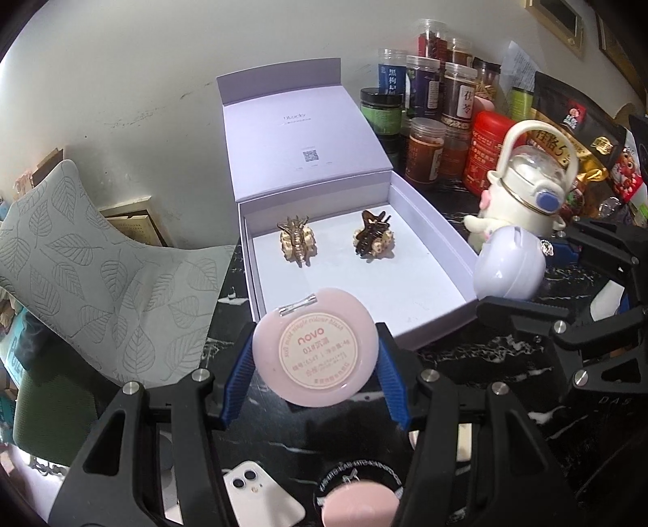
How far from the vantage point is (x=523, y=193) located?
0.171 metres

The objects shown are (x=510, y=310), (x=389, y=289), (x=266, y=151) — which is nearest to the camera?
(x=510, y=310)

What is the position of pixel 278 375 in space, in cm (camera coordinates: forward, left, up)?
(9.4, 1.6, -4.7)

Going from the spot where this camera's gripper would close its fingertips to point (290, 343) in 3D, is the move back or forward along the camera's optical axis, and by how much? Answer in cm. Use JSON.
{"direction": "back", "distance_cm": 3.0}

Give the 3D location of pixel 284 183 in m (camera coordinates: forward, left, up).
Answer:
(0.310, 0.042, 0.099)

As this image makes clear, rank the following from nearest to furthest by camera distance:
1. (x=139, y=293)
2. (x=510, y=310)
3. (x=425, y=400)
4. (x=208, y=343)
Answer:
(x=425, y=400) → (x=510, y=310) → (x=208, y=343) → (x=139, y=293)

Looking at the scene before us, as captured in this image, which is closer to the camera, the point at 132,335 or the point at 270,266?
the point at 270,266

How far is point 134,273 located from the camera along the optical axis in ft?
2.027

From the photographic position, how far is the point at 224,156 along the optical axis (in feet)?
1.835

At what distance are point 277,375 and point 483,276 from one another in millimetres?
109

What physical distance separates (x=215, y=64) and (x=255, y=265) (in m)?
0.464

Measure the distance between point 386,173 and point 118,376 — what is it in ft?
2.456

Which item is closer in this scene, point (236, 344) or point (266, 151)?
point (236, 344)

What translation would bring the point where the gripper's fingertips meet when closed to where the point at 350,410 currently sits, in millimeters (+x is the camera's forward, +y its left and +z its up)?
(57, -30, -96)

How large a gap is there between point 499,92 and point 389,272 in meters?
0.483

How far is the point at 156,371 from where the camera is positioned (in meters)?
0.471

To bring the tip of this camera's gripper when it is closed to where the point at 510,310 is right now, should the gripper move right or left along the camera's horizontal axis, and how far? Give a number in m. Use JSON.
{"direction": "right", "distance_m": 0.094}

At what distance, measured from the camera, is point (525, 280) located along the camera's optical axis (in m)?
0.091

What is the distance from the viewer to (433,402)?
2.42 inches

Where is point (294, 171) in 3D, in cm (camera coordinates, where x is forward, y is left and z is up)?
(31.6, 2.9, 11.8)

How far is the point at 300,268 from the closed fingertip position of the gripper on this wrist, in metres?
0.166

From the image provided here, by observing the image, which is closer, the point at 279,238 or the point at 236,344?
the point at 236,344

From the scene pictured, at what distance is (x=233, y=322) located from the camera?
0.254m

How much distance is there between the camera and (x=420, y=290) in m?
0.262

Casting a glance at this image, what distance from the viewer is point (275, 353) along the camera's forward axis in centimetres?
9.8

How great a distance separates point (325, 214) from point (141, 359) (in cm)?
57.2

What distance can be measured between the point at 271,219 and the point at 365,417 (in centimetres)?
26.4
